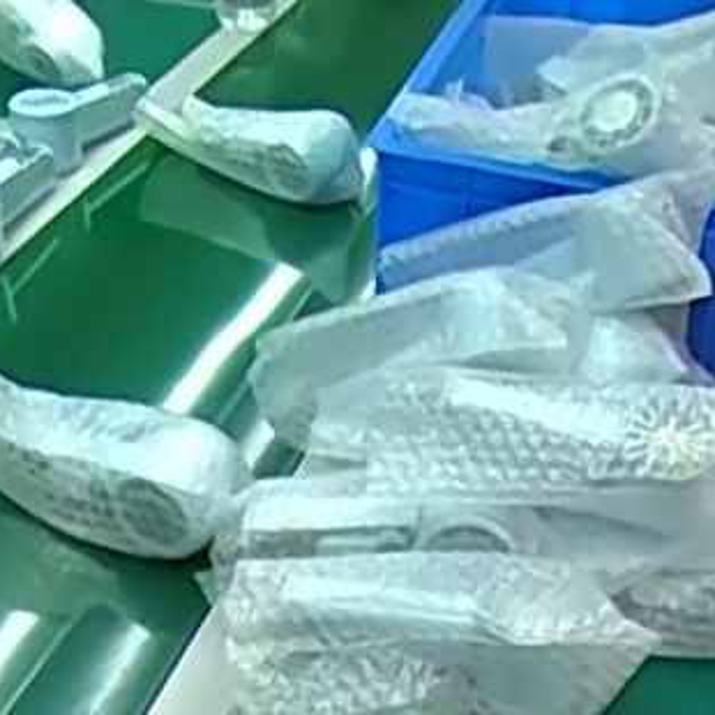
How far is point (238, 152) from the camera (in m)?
1.12
